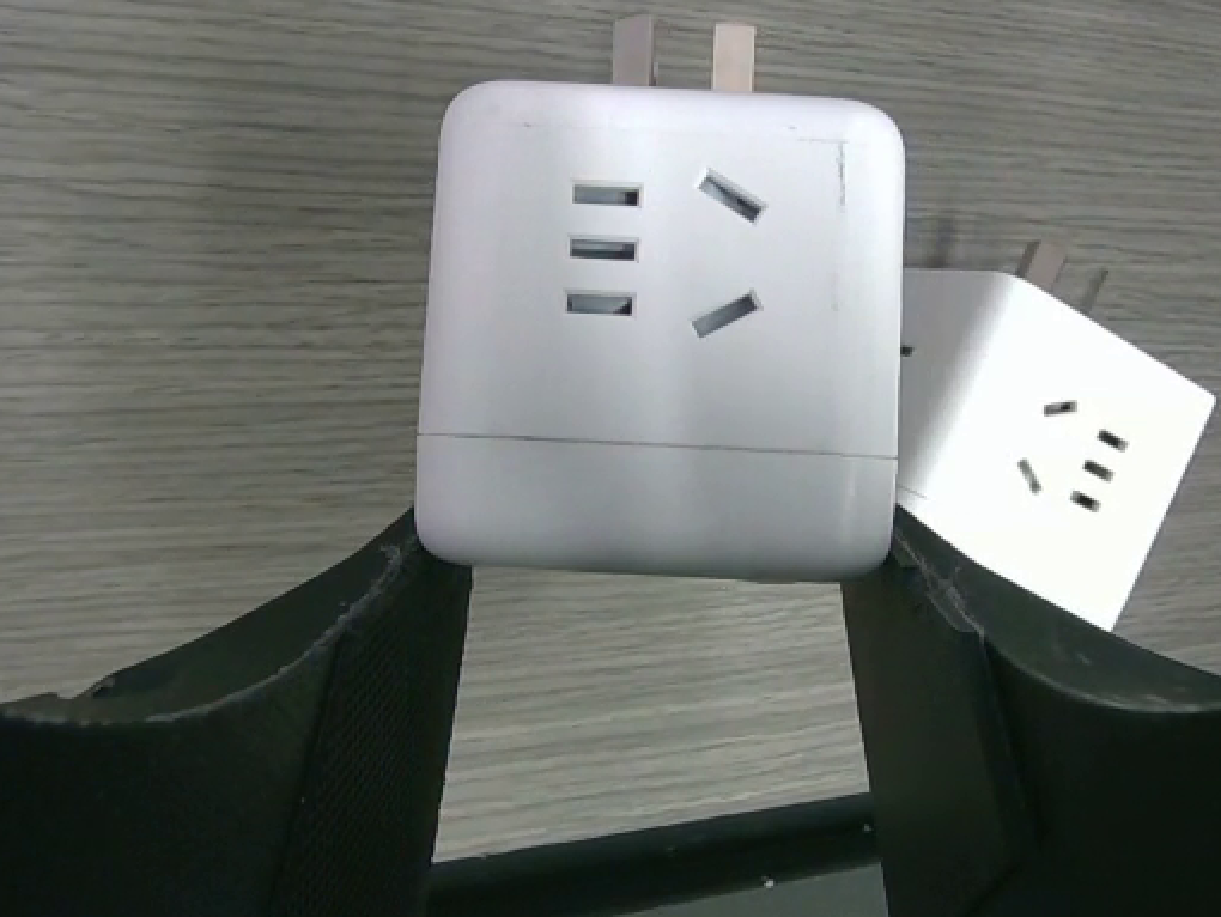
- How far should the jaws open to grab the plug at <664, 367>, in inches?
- Around 2 in
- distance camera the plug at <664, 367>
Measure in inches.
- Around 4 in
